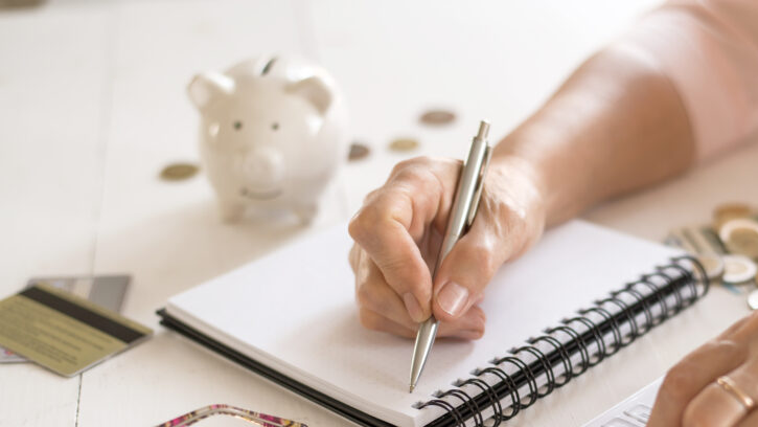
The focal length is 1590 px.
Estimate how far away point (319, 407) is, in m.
0.695
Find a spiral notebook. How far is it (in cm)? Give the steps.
Position in the image: (455, 380)
Edge pixels: (164, 323), (708, 285)
Size in the image = √((708 - 164)² + (323 - 285)²) = 545 px
Physical size ≈ 24.9 cm
Distance from the camera = focal length × physical size / size in the image = 1590 × 24.9 / 545 = 72.6 cm
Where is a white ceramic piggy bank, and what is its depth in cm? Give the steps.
Position in the image: (269, 135)
Edge pixels: (258, 58), (281, 208)
Size in the image = √((281 - 258)² + (208 - 58)²) = 152 px
Physical size ≈ 7.8 cm
Distance from the camera = focal length × physical size / size in the image = 1590 × 7.8 / 152 = 81.6 cm
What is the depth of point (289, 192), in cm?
83.3
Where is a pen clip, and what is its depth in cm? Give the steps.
Position in the image: (478, 187)
Edge pixels: (466, 231), (488, 143)
Size in the image = √((488 - 466)² + (231 - 143)²) = 91 px
Physical size ≈ 4.1 cm
Distance from the camera = focal length × physical size / size in the image = 1590 × 4.1 / 91 = 71.6 cm
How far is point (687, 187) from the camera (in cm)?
89.5
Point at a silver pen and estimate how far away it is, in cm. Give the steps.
Position in the image: (452, 234)
Edge pixels: (411, 391), (486, 124)
Size in the image = √((486 - 411)² + (391 - 124)²) = 277 px
Physical size ≈ 12.6 cm
Distance from the camera = focal length × physical size / size in the image = 1590 × 12.6 / 277 = 72.3 cm
